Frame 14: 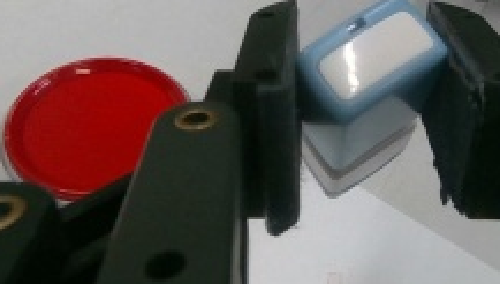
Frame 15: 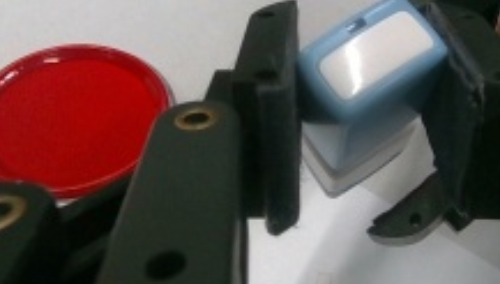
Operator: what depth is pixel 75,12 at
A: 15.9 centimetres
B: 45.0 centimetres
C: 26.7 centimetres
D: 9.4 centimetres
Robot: C
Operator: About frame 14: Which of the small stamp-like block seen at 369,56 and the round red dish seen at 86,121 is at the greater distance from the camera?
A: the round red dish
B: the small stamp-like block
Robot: A
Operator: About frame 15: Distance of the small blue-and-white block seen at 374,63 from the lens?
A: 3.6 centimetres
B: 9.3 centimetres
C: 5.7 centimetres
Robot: B
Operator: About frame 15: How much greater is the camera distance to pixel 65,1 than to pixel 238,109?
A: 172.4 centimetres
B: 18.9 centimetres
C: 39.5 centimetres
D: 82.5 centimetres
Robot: B
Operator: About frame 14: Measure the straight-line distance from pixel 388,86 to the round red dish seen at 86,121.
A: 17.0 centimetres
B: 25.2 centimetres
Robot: A
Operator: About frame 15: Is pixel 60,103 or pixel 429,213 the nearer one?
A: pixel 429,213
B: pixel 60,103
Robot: A
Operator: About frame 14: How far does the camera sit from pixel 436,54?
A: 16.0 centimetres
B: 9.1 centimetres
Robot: B
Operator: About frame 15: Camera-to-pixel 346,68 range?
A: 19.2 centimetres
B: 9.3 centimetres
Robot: B
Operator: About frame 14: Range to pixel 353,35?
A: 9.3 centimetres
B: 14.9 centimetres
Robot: A
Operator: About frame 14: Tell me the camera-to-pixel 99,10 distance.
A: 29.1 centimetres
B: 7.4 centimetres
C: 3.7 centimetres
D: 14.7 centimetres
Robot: A
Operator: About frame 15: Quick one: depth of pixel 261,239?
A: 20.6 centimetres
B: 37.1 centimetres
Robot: A
